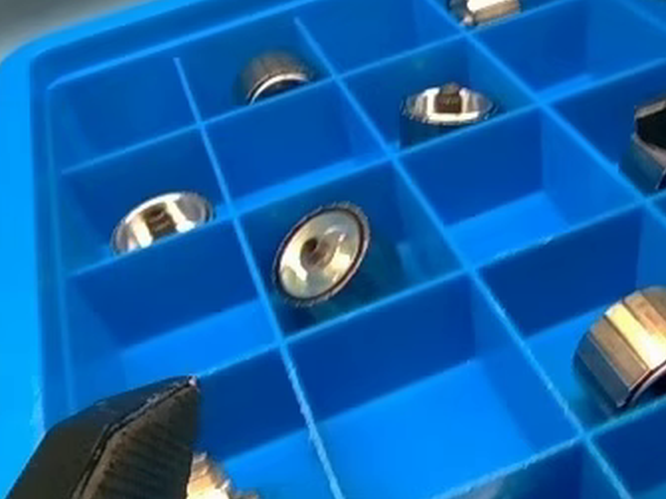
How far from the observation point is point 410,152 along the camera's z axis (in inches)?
9.73

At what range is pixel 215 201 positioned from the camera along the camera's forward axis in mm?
288

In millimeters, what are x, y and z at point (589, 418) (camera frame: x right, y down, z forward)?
(68, 45, 203)

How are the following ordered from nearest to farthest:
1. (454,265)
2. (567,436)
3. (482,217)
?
(567,436) → (454,265) → (482,217)

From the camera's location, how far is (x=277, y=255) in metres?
0.242

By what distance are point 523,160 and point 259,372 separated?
0.381ft

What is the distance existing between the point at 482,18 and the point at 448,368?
0.154 m

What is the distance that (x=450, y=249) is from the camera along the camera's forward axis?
216 mm

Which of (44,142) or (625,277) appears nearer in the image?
(625,277)

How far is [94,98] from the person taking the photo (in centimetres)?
31.0

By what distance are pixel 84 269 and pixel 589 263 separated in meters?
0.145

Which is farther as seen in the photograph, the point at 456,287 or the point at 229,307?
the point at 229,307

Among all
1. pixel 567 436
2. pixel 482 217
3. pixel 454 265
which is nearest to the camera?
pixel 567 436

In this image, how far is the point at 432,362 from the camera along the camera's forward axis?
219 mm

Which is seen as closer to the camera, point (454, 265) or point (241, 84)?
point (454, 265)

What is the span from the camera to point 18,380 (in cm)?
18.1

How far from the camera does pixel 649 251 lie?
21.2cm

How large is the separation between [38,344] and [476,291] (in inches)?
4.28

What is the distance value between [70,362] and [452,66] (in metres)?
0.171

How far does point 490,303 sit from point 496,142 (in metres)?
0.073

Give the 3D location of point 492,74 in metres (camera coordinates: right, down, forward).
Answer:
(0.056, -0.061, 0.275)

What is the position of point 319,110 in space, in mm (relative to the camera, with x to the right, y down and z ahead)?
(-5, -50, 287)

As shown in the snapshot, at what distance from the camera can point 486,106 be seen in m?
0.274
